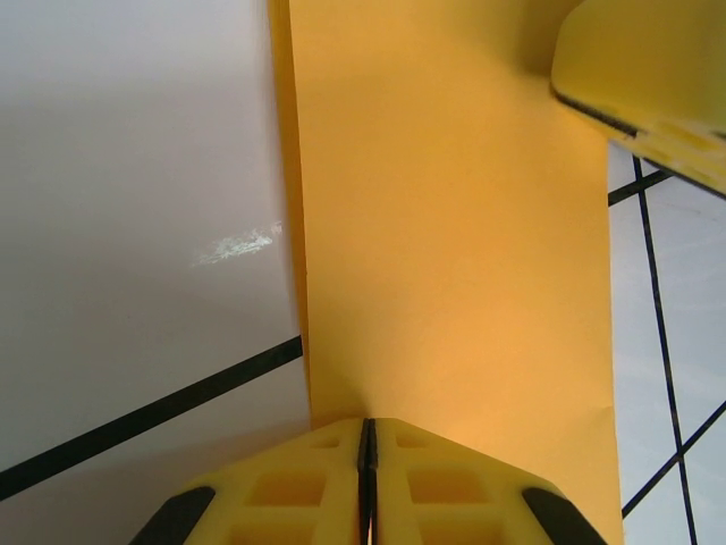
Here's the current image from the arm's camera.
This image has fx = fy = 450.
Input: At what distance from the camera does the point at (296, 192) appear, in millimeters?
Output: Around 85 mm.
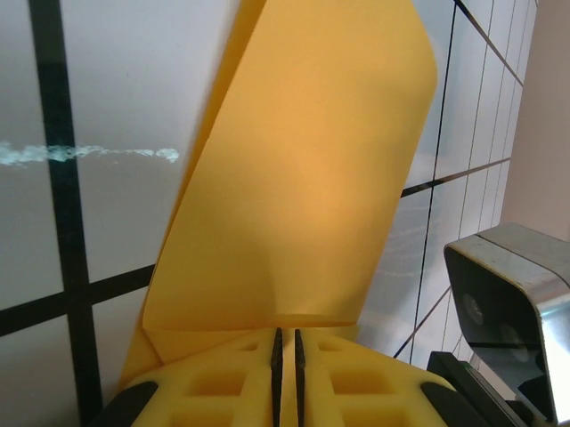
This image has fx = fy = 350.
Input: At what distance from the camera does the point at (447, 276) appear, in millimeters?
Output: Around 290 mm.
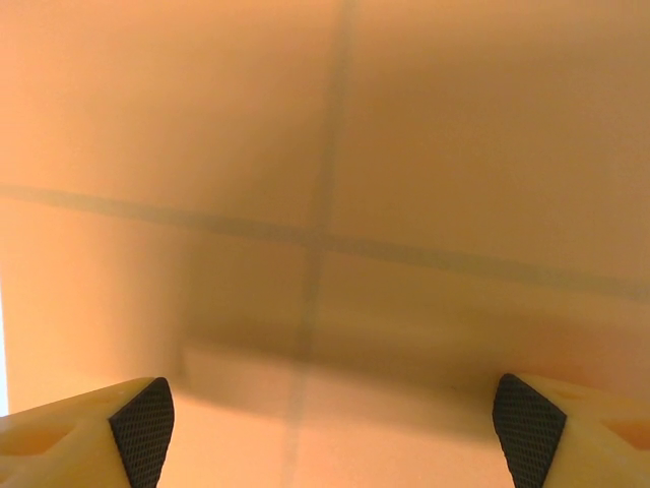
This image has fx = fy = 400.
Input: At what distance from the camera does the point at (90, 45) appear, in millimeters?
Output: Around 93 mm.
